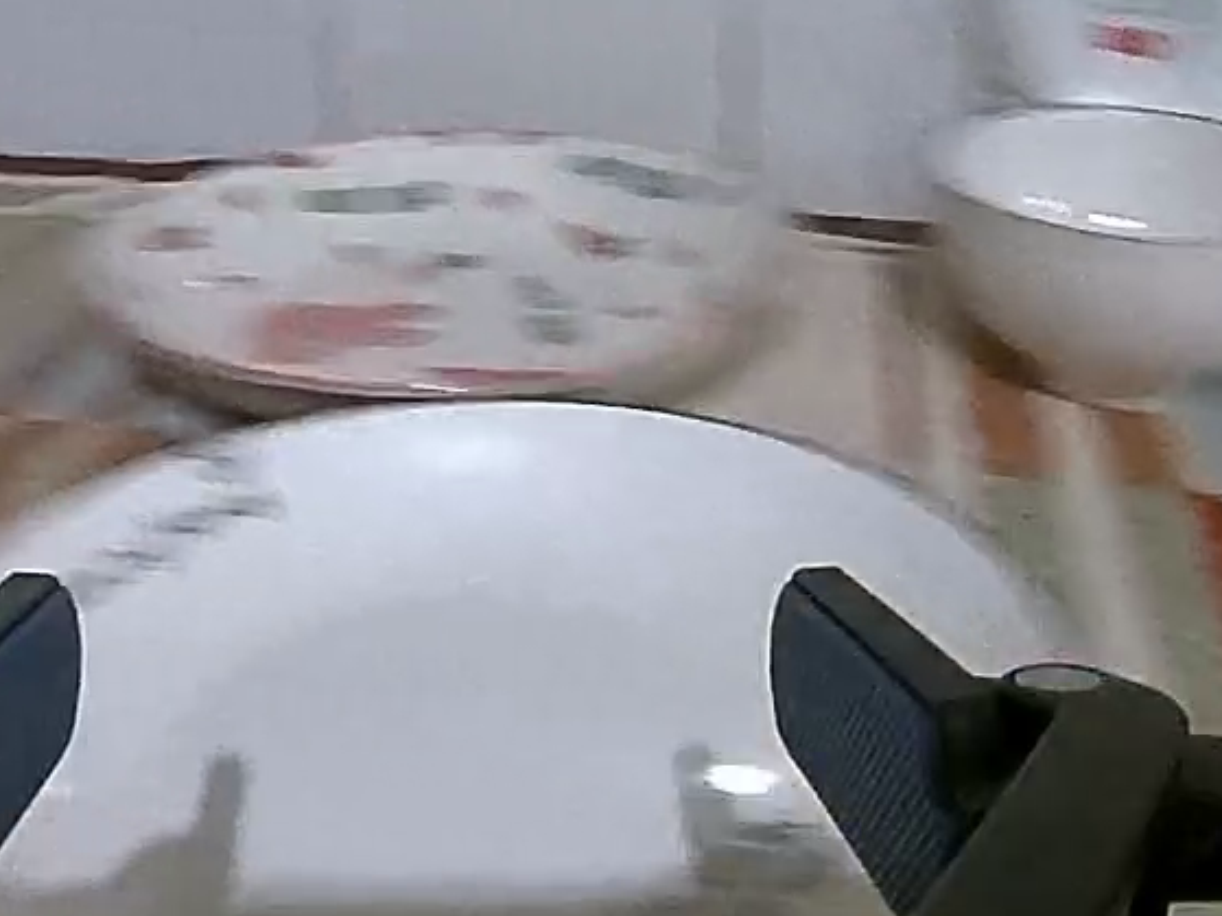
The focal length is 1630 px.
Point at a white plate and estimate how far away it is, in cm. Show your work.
Position in the image: (398, 267)
Edges: (88, 281), (776, 256)
Size in pixels = sqrt((776 - 88)^2 + (281 - 256)^2) = 688 px
True size: about 19.8 cm
Depth = focal length * true size / size in pixels = 1630 * 19.8 / 688 = 46.9 cm
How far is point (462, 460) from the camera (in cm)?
34.4
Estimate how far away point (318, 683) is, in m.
0.311
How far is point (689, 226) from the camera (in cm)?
50.2
